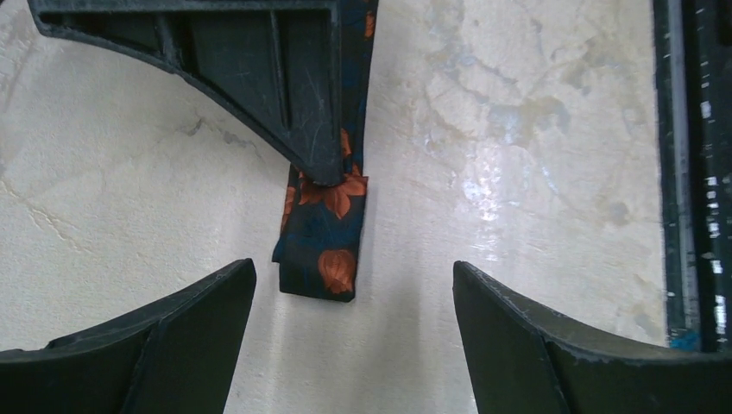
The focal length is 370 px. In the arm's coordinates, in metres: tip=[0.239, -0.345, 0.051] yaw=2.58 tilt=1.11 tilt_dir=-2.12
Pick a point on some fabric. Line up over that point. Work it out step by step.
Fabric: at (318, 245)
Going straight down, the gripper lands at: (355, 276)
Error right in the image ≈ -0.017 m
Error up in the image ≈ 0.013 m
Image right, in the arm's axes = (cos(yaw), sin(yaw)) = (cos(2.58), sin(2.58)) = (-0.846, 0.533)
Image up, in the arm's axes = (-sin(yaw), cos(yaw)) = (-0.533, -0.846)
Move = error right · image right + error up · image up = -0.017 · (-0.846, 0.533) + 0.013 · (-0.533, -0.846) = (0.007, -0.020) m
Target = tip + move = (0.239, -0.345) + (0.007, -0.020) = (0.246, -0.365) m
Length of the move = √(0.007² + (-0.020)²) = 0.021 m
Lined up before moving (within 0.02 m)? 0.021 ≥ 0.02, so no
